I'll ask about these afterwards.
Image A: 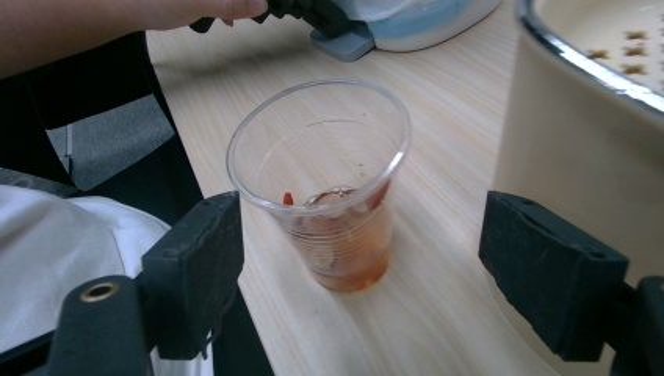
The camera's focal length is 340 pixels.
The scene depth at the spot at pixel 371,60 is 12.7 inches.
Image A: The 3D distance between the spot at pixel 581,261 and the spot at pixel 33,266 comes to 9.5 inches.
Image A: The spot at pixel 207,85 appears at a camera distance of 13.4 inches.
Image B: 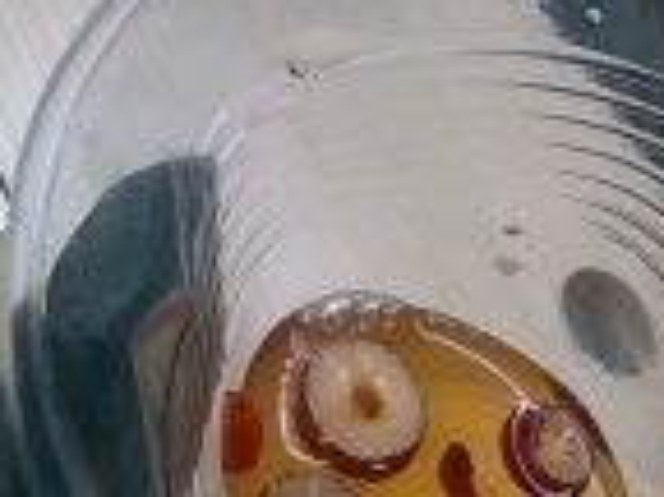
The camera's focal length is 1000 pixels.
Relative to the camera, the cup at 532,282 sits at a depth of 6.2 inches.
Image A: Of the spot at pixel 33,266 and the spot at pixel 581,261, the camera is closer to the spot at pixel 581,261.
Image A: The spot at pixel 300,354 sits 6.6 inches from the camera.
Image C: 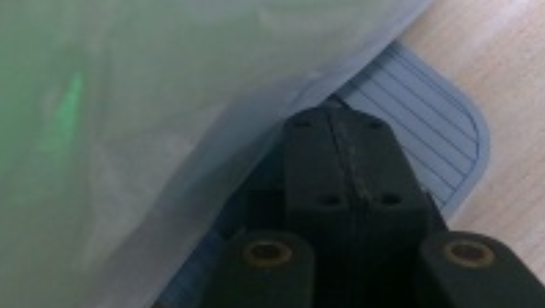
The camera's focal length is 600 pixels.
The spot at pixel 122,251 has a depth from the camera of 4.5 inches.
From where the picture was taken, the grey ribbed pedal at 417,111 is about 4.4 inches away.
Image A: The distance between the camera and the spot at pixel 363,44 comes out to 12.6 inches.
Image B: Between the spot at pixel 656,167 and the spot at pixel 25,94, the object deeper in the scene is the spot at pixel 25,94.
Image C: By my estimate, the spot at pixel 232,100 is 4.7 inches from the camera.
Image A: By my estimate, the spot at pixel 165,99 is 13.4 inches from the camera.
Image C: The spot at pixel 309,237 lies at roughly 2.9 inches from the camera.
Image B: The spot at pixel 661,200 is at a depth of 5.4 inches.
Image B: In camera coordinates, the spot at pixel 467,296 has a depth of 6.3 inches.
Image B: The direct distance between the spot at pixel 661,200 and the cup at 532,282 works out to 1.1 inches.
